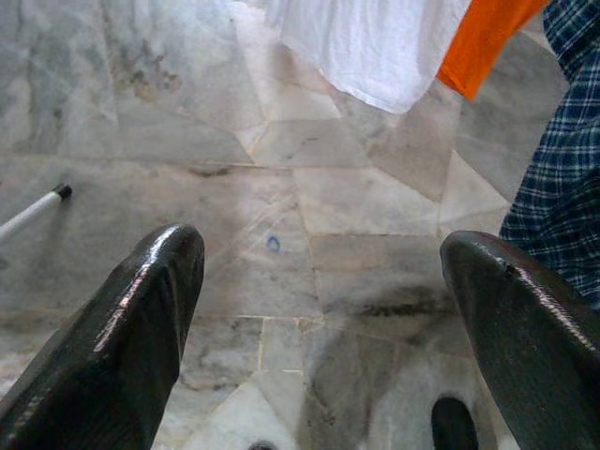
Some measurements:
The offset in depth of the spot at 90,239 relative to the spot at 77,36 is -18.2 cm.
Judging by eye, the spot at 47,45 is 88.5 cm from the camera.
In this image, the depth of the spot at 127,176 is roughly 77.9 cm.
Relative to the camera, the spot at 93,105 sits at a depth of 83.4 cm.
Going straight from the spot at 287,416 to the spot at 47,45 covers 97.9 cm.
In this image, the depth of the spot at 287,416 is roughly 63.4 cm.
